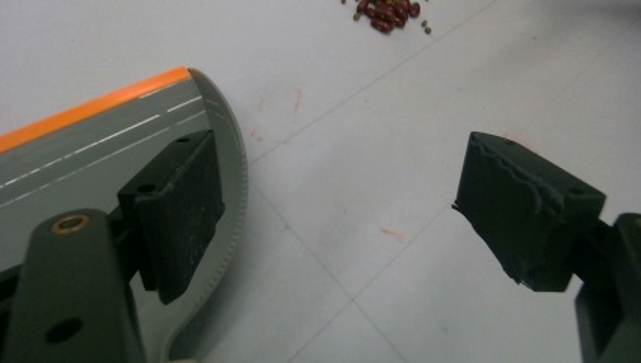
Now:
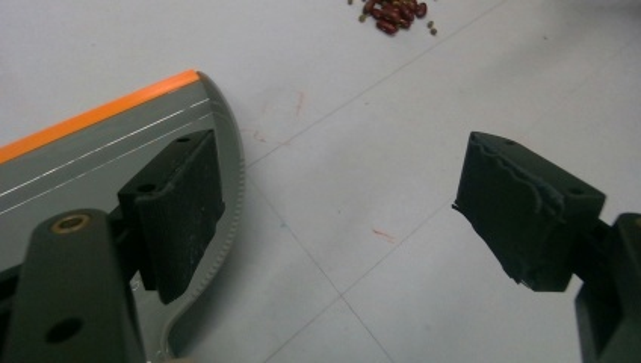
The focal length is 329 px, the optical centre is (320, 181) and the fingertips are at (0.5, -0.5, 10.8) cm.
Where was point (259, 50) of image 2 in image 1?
[253, 48]
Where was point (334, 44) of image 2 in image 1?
[330, 42]
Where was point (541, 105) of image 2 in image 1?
[537, 101]
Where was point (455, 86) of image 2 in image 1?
[453, 84]
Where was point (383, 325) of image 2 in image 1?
[398, 329]
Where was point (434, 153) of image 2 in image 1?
[437, 150]
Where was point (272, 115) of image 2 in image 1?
[270, 113]
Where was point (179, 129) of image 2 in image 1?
[171, 127]
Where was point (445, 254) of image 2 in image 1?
[456, 252]
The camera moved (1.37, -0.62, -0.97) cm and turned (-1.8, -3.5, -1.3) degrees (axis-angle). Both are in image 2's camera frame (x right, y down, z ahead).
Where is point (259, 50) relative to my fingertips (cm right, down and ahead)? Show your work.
In image 1: (253, 48)
Lens distortion: small
With the camera's turn undone = (253, 48) rotated by (1.8, 3.5, 1.3) degrees = (276, 36)
Parallax in x = 276 − 259 = 17 px
Pixels from centre = 276 − 320 = -44 px
Depth = (focal length × move right − pixels from centre × move ahead) / parallax = (329 × 1.37 − (-44) × (-0.97)) / 17 = (450.73 − 42.68) / 17 = 408.05 / 17 = 24.0 cm
Right of the camera = (x − centre x) × depth / focal length = (259 − 320) × 24.0 / 329 = -4.4 cm
Down from the camera = (y − centre y) × depth / focal length = (50 − 181) × 24.0 / 329 = -9.6 cm
Offset = (right, down, depth) − fingertips = (-4.4, -9.6, 24.0) − (0.5, -0.5, 10.8) = (-4.9, -9.1, 13.2) cm
Would the fingertips close on that exact spot? no
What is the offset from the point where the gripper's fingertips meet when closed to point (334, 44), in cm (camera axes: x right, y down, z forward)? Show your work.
In image 1: (330, 42)
Lens distortion: small
With the camera's turn undone = (330, 42) rotated by (1.8, 3.5, 1.3) degrees = (354, 30)
Parallax in x = 354 − 334 = 20 px
Pixels from centre = 354 − 320 = 34 px
Depth = (focal length × move right − pixels from centre × move ahead) / parallax = (329 × 1.37 − 34 × (-0.97)) / 20 = (450.73 − (-32.98)) / 20 = 483.71 / 20 = 24.2 cm
Right of the camera = (x − centre x) × depth / focal length = (334 − 320) × 24.2 / 329 = 1.0 cm
Down from the camera = (y − centre y) × depth / focal length = (44 − 181) × 24.2 / 329 = -10.1 cm
Offset = (right, down, depth) − fingertips = (1.0, -10.1, 24.2) − (0.5, -0.5, 10.8) = (0.5, -9.6, 13.4) cm
Would the fingertips close on that exact spot? no
